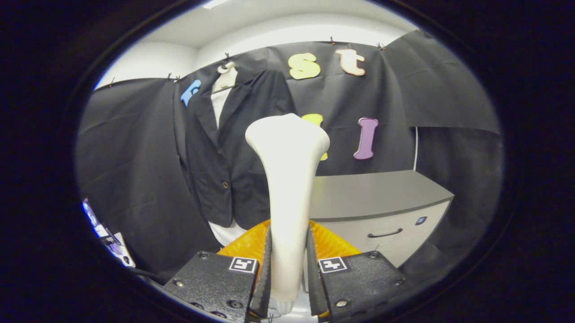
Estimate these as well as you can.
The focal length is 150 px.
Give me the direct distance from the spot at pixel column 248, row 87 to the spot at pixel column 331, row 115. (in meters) approximately 0.559 m
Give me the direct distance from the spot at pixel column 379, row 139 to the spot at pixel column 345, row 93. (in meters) approximately 0.398 m
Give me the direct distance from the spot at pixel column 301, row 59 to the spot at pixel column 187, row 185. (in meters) approximately 1.444 m
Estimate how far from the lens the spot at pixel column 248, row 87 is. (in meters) approximately 0.392 m
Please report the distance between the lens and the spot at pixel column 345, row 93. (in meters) approximately 0.748 m
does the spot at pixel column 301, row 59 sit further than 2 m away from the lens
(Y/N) N
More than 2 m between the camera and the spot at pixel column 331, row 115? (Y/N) N
